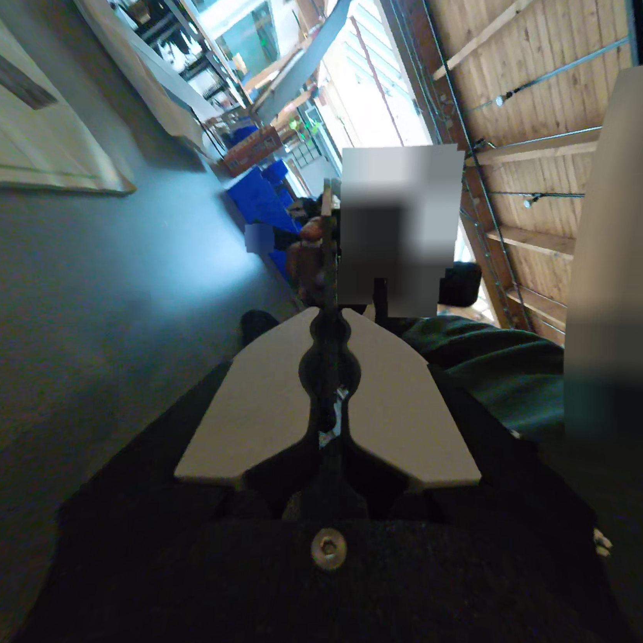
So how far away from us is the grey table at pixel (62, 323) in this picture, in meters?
0.158 m.
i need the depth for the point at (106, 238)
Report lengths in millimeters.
223 mm.
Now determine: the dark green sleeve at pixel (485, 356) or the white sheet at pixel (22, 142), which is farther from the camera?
The dark green sleeve.
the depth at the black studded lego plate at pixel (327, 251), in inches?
5.1 in.
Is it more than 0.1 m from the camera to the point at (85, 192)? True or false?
True.
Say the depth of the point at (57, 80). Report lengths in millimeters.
281 mm.
